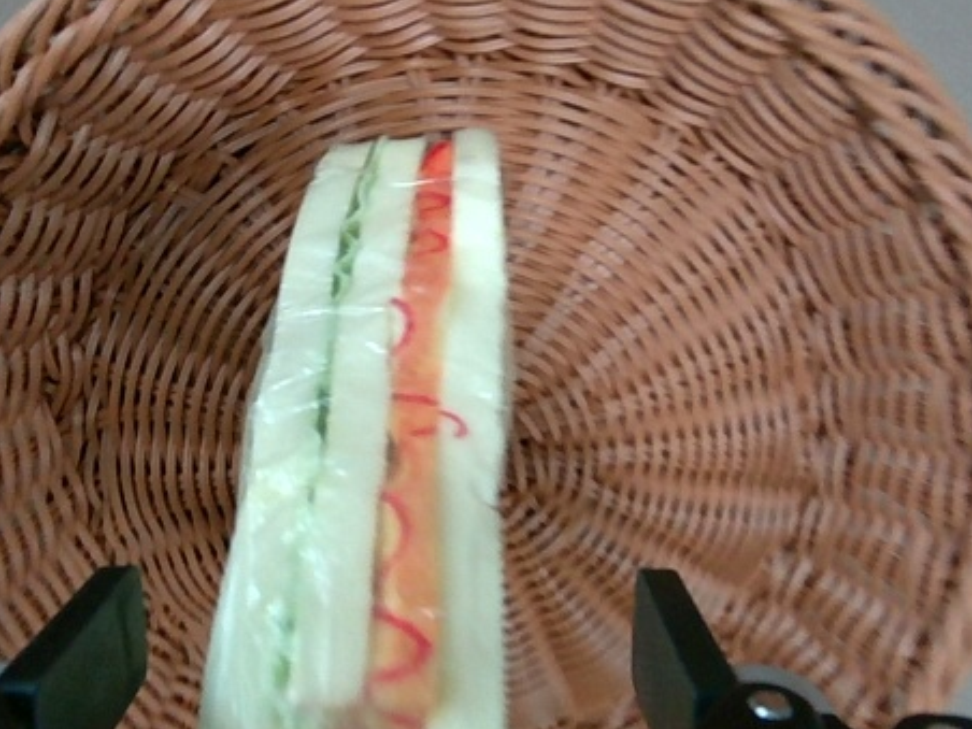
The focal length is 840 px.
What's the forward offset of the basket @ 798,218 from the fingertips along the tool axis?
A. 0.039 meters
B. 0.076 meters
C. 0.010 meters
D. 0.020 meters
B.
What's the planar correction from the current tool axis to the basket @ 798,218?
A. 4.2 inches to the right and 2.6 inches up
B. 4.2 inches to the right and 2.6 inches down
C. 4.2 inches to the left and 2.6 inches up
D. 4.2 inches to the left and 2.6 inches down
A.
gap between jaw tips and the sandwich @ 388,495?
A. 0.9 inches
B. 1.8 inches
A.
